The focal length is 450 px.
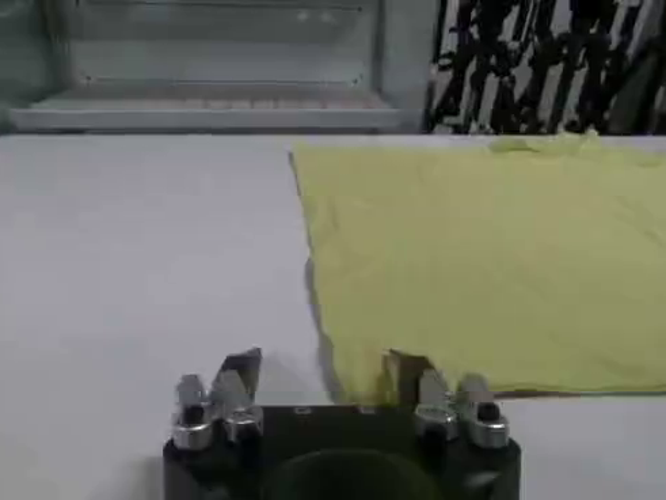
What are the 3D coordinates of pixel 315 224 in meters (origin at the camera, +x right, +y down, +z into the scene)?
(-0.015, -0.021, 0.373)

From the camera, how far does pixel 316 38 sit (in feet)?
4.262

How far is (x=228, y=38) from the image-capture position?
4.134ft

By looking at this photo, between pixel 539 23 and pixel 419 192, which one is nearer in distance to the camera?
pixel 419 192

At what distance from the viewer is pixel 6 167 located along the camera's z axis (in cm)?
46.0

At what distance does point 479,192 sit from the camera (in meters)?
0.465

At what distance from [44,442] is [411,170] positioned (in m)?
0.430

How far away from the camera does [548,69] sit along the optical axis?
1206 mm

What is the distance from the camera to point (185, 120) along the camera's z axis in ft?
3.289

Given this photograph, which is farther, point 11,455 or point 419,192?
point 419,192

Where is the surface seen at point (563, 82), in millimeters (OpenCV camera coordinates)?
(630, -459, 1275)

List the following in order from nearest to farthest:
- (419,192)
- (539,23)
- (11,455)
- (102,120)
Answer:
1. (11,455)
2. (419,192)
3. (102,120)
4. (539,23)

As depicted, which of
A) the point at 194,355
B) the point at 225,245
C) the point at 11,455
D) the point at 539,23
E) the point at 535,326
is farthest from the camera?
the point at 539,23

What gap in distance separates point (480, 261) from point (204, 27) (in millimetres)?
1198

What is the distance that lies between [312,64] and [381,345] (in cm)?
124.4

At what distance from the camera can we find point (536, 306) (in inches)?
11.33

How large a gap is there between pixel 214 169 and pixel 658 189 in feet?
1.570

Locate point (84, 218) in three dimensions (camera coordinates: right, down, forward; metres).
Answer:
(-0.213, -0.027, 0.368)

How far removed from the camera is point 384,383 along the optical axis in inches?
8.66

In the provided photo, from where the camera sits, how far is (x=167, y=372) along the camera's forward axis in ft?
0.723

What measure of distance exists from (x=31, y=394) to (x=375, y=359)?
169 millimetres

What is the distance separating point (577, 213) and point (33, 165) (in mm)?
563

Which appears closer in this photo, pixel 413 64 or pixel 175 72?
pixel 413 64
